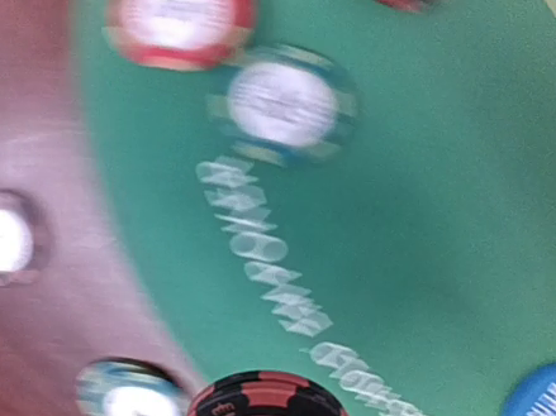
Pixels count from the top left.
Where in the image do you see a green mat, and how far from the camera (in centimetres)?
(456, 190), 15.4 cm
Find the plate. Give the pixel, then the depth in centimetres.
I don't see any plate in this image.
